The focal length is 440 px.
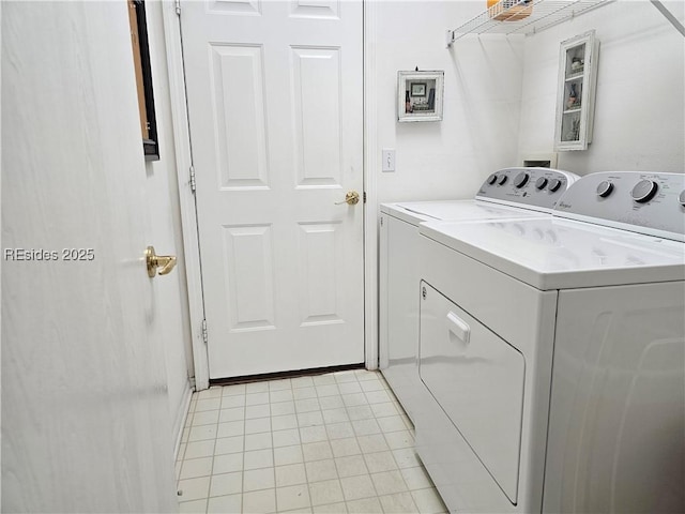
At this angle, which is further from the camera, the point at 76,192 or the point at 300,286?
the point at 300,286

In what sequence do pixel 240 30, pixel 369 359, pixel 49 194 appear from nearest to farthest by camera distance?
pixel 49 194 < pixel 240 30 < pixel 369 359

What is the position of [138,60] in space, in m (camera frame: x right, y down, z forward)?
(-0.75, -0.72, 1.62)

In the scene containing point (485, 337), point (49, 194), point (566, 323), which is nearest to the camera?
point (49, 194)

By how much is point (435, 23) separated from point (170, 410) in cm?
214

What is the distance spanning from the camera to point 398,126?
2.22m

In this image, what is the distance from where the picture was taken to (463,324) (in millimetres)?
1180

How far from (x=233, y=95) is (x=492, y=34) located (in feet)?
4.34

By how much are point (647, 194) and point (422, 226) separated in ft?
2.08

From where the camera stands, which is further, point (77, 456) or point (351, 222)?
point (351, 222)

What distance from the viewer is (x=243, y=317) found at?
2.27 m

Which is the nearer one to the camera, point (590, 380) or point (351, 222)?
point (590, 380)

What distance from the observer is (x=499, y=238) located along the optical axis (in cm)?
117

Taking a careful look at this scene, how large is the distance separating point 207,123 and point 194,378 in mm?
1280

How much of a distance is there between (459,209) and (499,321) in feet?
3.18

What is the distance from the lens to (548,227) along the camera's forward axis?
4.38 ft

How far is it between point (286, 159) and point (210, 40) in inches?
24.2

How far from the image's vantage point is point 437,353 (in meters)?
1.40

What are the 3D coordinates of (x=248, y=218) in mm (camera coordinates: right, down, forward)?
(-465, -188, 2176)

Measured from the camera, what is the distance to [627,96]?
5.41ft

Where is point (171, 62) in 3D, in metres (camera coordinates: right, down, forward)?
(-0.76, -0.86, 1.95)

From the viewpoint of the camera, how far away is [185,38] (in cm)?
195

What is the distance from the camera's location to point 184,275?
2162 mm
